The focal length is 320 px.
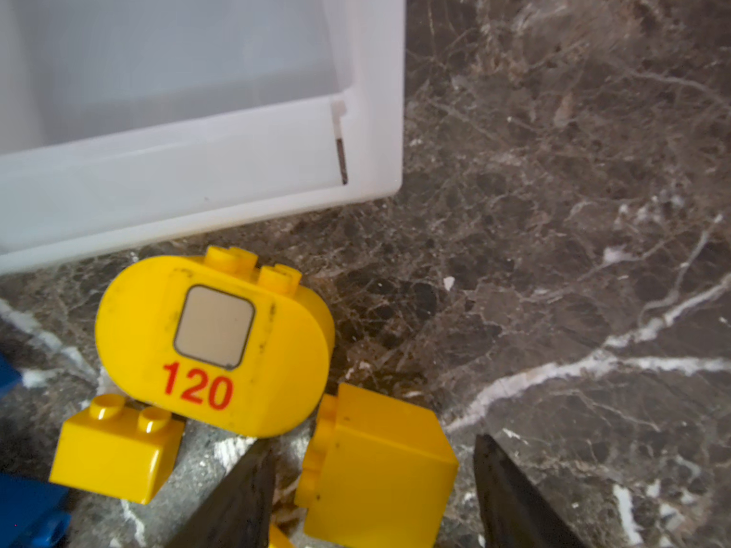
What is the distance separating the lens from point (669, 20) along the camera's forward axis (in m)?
0.12

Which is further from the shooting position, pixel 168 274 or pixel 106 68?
pixel 106 68

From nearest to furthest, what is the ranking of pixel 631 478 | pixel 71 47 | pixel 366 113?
pixel 366 113, pixel 71 47, pixel 631 478

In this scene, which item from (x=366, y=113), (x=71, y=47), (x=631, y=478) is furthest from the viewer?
(x=631, y=478)

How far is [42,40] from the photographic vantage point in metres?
0.11

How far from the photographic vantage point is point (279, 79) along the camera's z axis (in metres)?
0.12

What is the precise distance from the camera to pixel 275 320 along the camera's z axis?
0.09 m

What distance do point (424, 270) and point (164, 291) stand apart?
85 millimetres

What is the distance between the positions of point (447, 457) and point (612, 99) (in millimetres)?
137

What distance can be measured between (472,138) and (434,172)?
1.9cm

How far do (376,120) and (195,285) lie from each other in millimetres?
63

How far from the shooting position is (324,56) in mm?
116

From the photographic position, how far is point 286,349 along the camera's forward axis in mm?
92

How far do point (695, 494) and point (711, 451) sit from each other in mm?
19

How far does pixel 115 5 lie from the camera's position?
10.9 centimetres

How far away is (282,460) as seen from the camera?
126 mm

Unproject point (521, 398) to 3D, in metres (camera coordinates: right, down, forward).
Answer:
(0.062, 0.046, 0.129)

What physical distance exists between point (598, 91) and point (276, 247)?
0.443 ft

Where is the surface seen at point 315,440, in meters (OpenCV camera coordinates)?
(-0.014, 0.045, 0.094)

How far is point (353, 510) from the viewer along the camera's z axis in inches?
3.69

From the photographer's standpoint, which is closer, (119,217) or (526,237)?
(119,217)

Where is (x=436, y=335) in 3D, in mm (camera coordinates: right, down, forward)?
(28, 22, 125)
